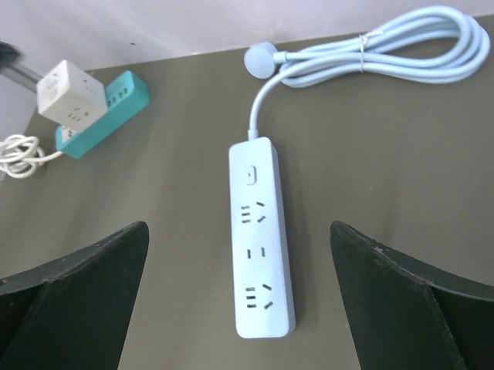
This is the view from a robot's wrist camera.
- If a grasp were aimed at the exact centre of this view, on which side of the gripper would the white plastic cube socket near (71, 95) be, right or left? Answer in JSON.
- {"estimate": "left"}
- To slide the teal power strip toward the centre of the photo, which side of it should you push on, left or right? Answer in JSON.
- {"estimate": "left"}
